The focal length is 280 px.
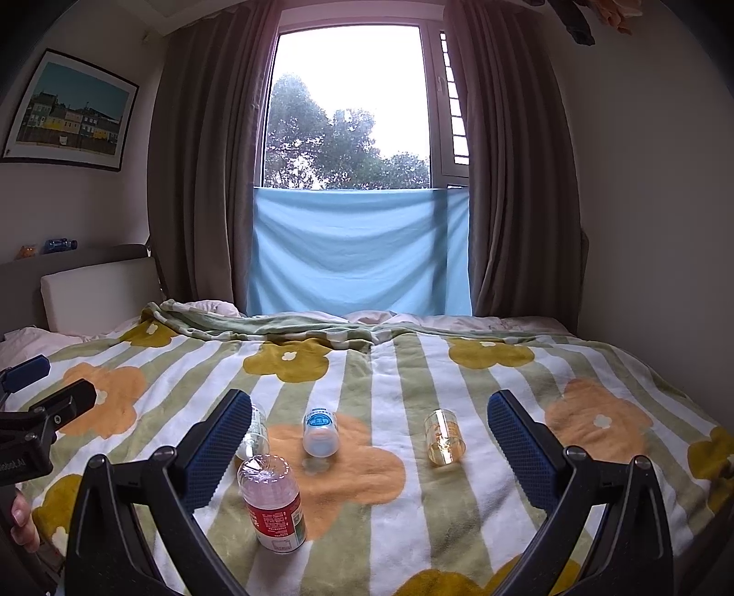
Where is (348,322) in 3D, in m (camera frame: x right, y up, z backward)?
(-0.055, -0.033, -0.894)

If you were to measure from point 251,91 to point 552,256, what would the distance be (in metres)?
1.534

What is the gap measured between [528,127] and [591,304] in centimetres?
87.2

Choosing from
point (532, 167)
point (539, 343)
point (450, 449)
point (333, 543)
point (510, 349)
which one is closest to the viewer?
point (333, 543)

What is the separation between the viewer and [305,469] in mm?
349

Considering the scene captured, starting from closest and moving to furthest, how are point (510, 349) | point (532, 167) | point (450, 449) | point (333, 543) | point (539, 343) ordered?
point (333, 543), point (450, 449), point (510, 349), point (539, 343), point (532, 167)

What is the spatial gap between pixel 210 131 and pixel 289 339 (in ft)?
3.176

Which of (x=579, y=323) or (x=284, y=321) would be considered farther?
(x=579, y=323)

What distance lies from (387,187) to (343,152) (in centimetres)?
28.4

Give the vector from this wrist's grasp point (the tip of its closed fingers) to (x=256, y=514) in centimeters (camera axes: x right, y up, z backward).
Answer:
(-10.6, -15.7, -7.4)

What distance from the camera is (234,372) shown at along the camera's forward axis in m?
0.604

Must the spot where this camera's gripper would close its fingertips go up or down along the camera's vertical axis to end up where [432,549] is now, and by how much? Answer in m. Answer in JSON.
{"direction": "down", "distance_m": 0.216}

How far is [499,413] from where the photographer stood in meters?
0.102

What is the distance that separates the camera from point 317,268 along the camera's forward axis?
1.214 metres

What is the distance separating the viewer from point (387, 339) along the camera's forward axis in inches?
31.08

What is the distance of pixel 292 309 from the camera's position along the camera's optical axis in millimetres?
1238

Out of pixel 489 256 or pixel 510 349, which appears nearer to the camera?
pixel 510 349

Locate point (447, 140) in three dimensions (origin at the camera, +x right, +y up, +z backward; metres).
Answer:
(0.401, 0.853, -1.171)

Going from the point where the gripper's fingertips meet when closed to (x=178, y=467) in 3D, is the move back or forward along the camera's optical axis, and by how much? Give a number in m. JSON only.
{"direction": "back", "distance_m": 0.070}

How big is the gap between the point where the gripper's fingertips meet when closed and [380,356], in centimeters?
58.3

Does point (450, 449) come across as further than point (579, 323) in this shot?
No

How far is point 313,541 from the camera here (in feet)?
0.758

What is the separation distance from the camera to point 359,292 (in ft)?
4.096

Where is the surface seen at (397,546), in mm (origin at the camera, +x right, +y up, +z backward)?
(33, -248, -220)

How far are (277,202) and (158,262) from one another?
0.618m

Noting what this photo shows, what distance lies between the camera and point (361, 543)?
22.6 centimetres

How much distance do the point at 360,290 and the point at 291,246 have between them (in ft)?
1.200
